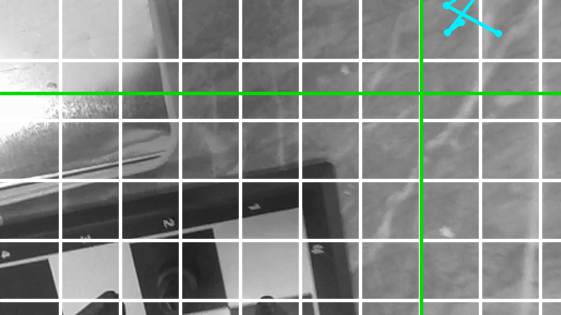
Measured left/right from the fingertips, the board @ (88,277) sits forty-one millimetres left.
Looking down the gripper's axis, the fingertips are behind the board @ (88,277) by thirty-eight millimetres.
